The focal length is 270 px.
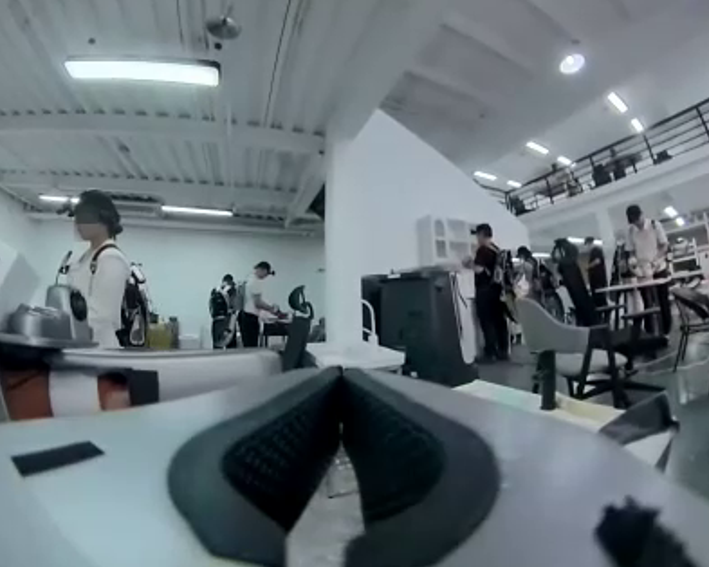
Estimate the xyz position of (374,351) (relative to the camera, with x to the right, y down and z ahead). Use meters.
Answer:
(0.126, 0.432, 1.733)

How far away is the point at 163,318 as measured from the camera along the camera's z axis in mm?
4140

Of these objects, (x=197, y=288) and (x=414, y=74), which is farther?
(x=414, y=74)

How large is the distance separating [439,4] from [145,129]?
2.72 m

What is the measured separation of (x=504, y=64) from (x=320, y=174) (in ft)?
18.58

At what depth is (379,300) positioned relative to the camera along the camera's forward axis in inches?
94.98

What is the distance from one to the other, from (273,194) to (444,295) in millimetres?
3173

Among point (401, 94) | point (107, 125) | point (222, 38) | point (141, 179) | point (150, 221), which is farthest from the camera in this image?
point (401, 94)

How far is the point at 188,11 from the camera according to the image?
1.01 m

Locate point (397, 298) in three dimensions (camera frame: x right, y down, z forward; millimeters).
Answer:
(341, 125, 2145)

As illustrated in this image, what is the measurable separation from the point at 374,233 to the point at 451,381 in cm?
187.6

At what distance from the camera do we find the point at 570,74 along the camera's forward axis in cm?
404.2

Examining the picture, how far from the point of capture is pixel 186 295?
4.28 m

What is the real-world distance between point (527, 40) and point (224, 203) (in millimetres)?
7091

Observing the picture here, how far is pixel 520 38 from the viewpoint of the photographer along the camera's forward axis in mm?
3861

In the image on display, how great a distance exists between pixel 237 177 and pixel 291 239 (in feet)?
5.39

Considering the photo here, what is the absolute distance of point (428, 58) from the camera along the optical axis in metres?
4.63

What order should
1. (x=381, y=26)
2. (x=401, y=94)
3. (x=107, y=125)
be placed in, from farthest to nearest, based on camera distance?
(x=401, y=94) → (x=107, y=125) → (x=381, y=26)

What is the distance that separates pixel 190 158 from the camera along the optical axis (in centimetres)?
289.2

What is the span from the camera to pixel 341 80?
1816mm

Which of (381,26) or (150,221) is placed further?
(150,221)

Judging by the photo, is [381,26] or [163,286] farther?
[163,286]

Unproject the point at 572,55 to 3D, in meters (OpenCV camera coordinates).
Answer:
(4.067, -3.918, 3.037)
